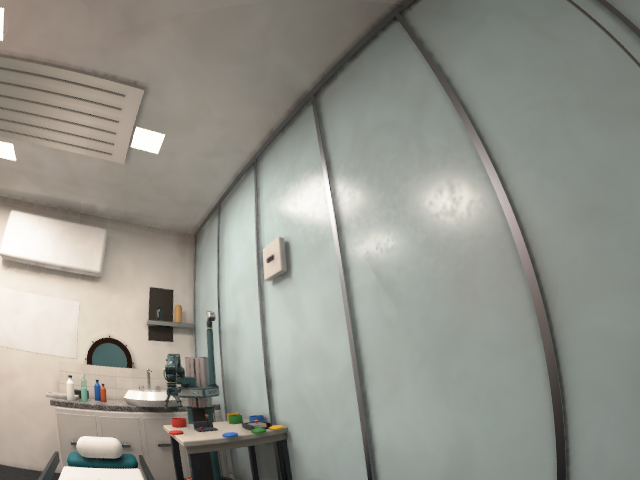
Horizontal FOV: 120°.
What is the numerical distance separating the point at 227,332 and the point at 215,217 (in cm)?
132.0

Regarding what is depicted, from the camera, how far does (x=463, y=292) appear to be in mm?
976

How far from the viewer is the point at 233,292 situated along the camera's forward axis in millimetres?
2485

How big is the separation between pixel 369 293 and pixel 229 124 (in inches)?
67.89

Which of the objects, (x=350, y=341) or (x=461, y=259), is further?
(x=350, y=341)

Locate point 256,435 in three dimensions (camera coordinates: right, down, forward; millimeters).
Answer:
(-361, 1110, 1466)

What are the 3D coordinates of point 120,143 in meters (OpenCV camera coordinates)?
(-1.660, -0.803, 2.082)

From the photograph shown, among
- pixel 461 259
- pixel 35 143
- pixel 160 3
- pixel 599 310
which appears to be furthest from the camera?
pixel 35 143

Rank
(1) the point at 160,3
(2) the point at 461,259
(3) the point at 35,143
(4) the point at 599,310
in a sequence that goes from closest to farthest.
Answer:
1. (4) the point at 599,310
2. (2) the point at 461,259
3. (1) the point at 160,3
4. (3) the point at 35,143

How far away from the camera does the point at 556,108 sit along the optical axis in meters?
0.756

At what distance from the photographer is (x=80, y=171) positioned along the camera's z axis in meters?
2.279

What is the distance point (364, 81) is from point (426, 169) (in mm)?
767

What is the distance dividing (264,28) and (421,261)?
62.38 inches

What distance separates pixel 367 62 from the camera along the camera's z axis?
62.90 inches

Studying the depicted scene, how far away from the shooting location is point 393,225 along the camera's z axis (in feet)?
4.207

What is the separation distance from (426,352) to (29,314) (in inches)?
141.82

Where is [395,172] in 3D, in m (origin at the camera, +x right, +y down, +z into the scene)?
(0.338, -0.302, 1.319)

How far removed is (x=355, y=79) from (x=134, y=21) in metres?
1.414

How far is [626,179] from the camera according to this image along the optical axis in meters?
0.562

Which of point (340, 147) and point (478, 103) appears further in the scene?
point (340, 147)

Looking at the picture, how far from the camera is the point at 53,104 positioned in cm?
150.9

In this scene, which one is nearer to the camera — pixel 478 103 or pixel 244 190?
pixel 478 103

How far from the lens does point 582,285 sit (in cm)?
65.2
